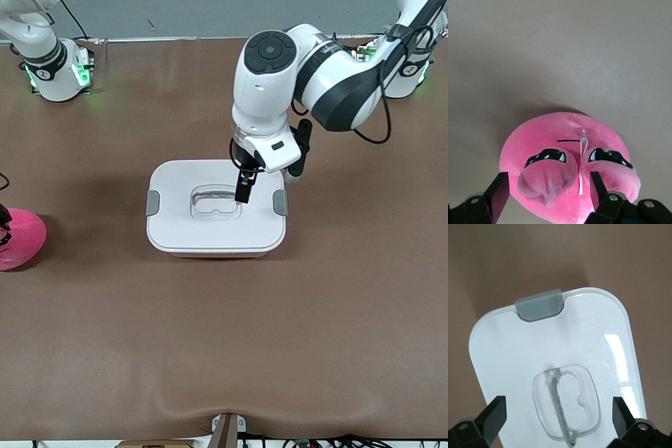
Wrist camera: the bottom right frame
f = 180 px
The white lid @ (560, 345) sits 108 millimetres from the gripper's fingertips.
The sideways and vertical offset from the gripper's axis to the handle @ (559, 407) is 8 millimetres left and 56 millimetres down.
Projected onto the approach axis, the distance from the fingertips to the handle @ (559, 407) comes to 111 millimetres.
